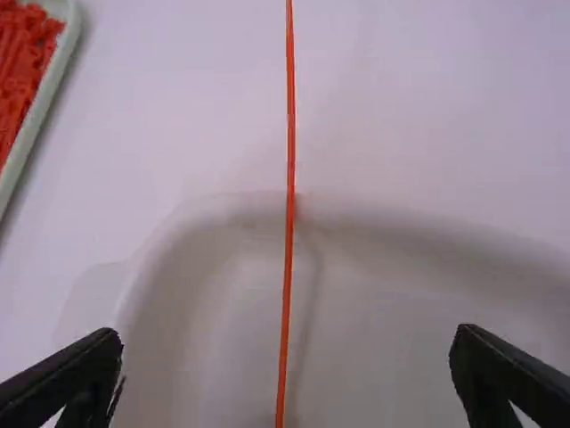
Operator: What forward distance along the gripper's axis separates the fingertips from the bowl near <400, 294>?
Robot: 0.054 m along the approach axis.
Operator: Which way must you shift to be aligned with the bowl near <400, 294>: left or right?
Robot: Easy: right.
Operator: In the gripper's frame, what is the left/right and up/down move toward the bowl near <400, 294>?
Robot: Shift 0.049 m to the right and 0.025 m down.
